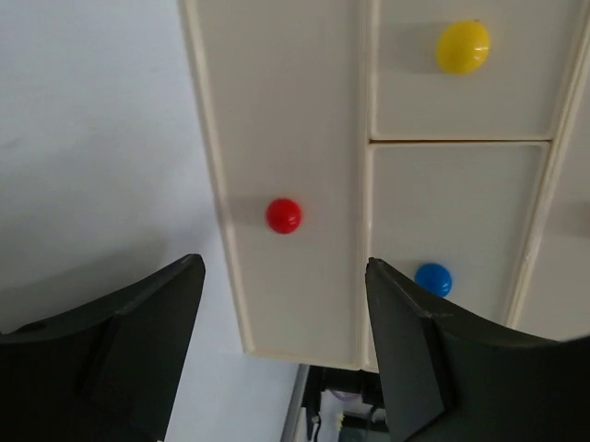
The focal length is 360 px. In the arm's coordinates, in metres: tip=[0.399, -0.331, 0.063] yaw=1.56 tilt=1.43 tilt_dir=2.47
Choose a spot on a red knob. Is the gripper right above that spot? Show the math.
Red knob: pixel (283, 212)
Spot straight below the gripper: (177, 261)
Error right in the picture ≈ 0.043 m
Error up in the picture ≈ 0.024 m
Picture right, in the arm's axes = (cos(yaw), sin(yaw)) = (cos(1.56), sin(1.56)) = (0.011, 1.000)
Picture up, in the arm's axes = (-sin(yaw), cos(yaw)) = (-1.000, 0.011)
Move = error right * picture right + error up * picture up = 0.043 * (0.011, 1.000) + 0.024 * (-1.000, 0.011) = (-0.024, 0.043) m
Target = tip + move = (0.399, -0.331) + (-0.024, 0.043) = (0.375, -0.288) m
Distance to move = sqrt((-0.024)^2 + 0.043^2) = 0.049 m
Lined up (within 0.02 m)? 0.049 >= 0.02, so no
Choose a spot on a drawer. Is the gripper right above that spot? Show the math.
Drawer: pixel (509, 100)
Spot straight below the gripper: (177, 261)
Error right in the picture ≈ 0.022 m
Error up in the picture ≈ 0.070 m
Picture right, in the arm's axes = (cos(yaw), sin(yaw)) = (cos(1.56), sin(1.56)) = (0.011, 1.000)
Picture up, in the arm's axes = (-sin(yaw), cos(yaw)) = (-1.000, 0.011)
Move = error right * picture right + error up * picture up = 0.022 * (0.011, 1.000) + 0.070 * (-1.000, 0.011) = (-0.070, 0.023) m
Target = tip + move = (0.399, -0.331) + (-0.070, 0.023) = (0.329, -0.308) m
Distance to move = sqrt((-0.070)^2 + 0.023^2) = 0.074 m
Lined up (within 0.02 m)? 0.074 >= 0.02, so no
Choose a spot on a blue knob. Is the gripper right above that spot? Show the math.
Blue knob: pixel (433, 276)
Spot straight below the gripper: (177, 261)
Error right in the picture ≈ 0.059 m
Error up in the picture ≈ -0.009 m
Picture right, in the arm's axes = (cos(yaw), sin(yaw)) = (cos(1.56), sin(1.56)) = (0.011, 1.000)
Picture up, in the arm's axes = (-sin(yaw), cos(yaw)) = (-1.000, 0.011)
Move = error right * picture right + error up * picture up = 0.059 * (0.011, 1.000) + (-0.009) * (-1.000, 0.011) = (0.010, 0.059) m
Target = tip + move = (0.399, -0.331) + (0.010, 0.059) = (0.409, -0.272) m
Distance to move = sqrt(0.010^2 + 0.059^2) = 0.060 m
Lined up (within 0.02 m)? 0.060 >= 0.02, so no
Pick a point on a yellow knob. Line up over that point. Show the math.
Yellow knob: pixel (464, 43)
Spot straight below the gripper: (177, 261)
Error right in the picture ≈ 0.005 m
Error up in the picture ≈ 0.088 m
Picture right, in the arm's axes = (cos(yaw), sin(yaw)) = (cos(1.56), sin(1.56)) = (0.011, 1.000)
Picture up, in the arm's axes = (-sin(yaw), cos(yaw)) = (-1.000, 0.011)
Move = error right * picture right + error up * picture up = 0.005 * (0.011, 1.000) + 0.088 * (-1.000, 0.011) = (-0.088, 0.006) m
Target = tip + move = (0.399, -0.331) + (-0.088, 0.006) = (0.311, -0.325) m
Distance to move = sqrt((-0.088)^2 + 0.006^2) = 0.088 m
Lined up already (within 0.02 m)? 0.088 >= 0.02, so no
